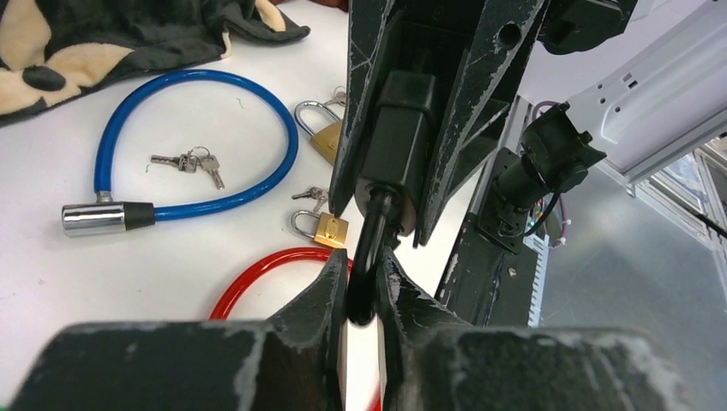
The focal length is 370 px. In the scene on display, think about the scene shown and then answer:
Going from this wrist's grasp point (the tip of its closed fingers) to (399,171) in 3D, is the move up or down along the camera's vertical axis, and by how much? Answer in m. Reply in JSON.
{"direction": "up", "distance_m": 0.031}

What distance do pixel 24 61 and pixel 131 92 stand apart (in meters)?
0.080

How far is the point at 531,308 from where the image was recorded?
0.445m

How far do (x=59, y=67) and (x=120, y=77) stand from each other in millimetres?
50

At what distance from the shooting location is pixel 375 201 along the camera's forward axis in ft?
0.423

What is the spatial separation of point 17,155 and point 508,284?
50.3 centimetres

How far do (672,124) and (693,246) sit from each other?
0.246 m

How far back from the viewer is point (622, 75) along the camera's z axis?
39.2 cm

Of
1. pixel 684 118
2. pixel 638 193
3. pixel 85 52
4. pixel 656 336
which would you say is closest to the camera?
pixel 85 52

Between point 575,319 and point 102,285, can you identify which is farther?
point 575,319

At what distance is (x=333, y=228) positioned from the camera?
1.246 feet

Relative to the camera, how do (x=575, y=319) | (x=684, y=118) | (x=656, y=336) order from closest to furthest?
(x=575, y=319)
(x=656, y=336)
(x=684, y=118)

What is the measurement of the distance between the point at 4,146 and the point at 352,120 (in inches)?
13.11

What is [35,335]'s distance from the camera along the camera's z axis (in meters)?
0.247

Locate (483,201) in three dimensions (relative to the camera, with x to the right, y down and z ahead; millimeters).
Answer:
(157, -7, 507)

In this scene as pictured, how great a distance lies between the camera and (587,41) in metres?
0.240

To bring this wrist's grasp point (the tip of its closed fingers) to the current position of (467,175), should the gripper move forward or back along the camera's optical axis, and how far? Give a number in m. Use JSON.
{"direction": "forward", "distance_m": 0.022}

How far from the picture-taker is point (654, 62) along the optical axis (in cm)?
36.9

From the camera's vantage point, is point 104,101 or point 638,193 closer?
point 104,101

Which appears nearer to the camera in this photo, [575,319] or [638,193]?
[575,319]

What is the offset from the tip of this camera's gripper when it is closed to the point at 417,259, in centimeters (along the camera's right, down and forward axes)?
(5.6, 4.0, 26.9)

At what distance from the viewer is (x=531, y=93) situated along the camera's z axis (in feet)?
2.426

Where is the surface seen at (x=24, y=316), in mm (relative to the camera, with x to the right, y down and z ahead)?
(-235, 75, 250)

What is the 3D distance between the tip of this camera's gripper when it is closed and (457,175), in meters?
0.057

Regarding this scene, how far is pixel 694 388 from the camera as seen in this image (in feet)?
1.608

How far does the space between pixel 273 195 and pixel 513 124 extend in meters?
0.485

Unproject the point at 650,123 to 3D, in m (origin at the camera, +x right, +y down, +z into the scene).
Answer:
(0.515, -0.153, 0.673)
